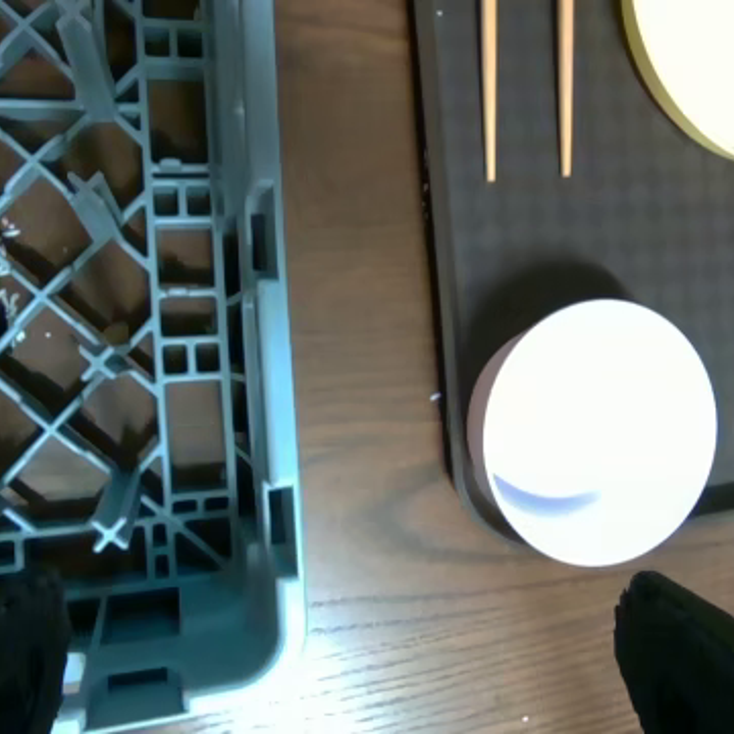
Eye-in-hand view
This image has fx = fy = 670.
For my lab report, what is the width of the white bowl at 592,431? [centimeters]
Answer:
11.6
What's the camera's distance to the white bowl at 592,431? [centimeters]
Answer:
34.1
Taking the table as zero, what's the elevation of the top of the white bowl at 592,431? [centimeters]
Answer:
4.6
